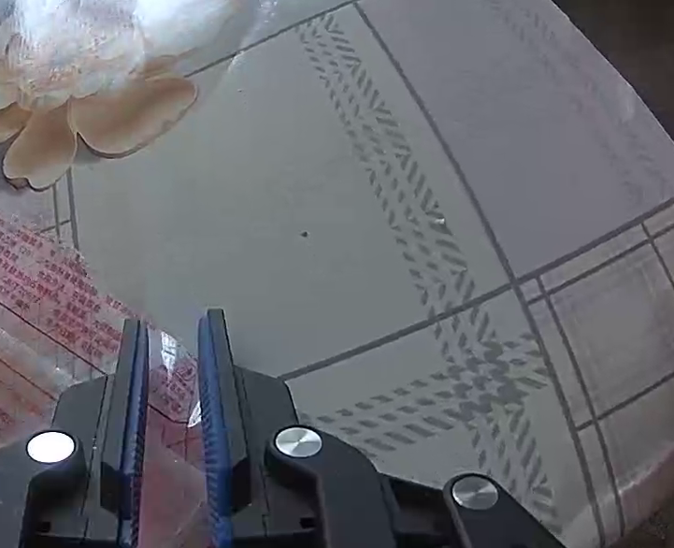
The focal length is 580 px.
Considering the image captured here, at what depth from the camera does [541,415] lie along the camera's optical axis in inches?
4.46

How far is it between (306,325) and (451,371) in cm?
3.4

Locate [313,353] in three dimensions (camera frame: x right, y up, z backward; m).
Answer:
(-0.005, -0.017, -0.126)

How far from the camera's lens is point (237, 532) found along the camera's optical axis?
0.072 metres

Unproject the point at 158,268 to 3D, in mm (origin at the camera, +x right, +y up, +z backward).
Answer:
(-45, 1, -141)

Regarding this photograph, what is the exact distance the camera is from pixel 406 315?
0.126 m

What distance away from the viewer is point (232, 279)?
5.38 inches

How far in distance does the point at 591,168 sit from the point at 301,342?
0.080m

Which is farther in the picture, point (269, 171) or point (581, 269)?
point (269, 171)

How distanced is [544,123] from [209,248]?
0.297 feet

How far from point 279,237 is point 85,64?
0.346 feet

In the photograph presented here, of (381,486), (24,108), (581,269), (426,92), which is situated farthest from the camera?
(24,108)

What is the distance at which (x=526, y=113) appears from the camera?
0.453 ft

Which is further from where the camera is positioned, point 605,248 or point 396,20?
point 396,20

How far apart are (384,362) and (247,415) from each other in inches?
1.55

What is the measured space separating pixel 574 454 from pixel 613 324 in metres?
0.028

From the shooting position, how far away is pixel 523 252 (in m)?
0.126

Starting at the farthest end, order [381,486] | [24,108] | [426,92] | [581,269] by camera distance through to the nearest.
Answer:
[24,108] > [426,92] > [581,269] > [381,486]

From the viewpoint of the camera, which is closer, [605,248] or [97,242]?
[605,248]

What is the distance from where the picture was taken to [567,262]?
0.123m

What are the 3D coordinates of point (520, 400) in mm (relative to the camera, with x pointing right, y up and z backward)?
(39, -27, -115)

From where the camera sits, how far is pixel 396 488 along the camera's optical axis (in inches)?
3.31

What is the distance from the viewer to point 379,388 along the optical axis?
121mm
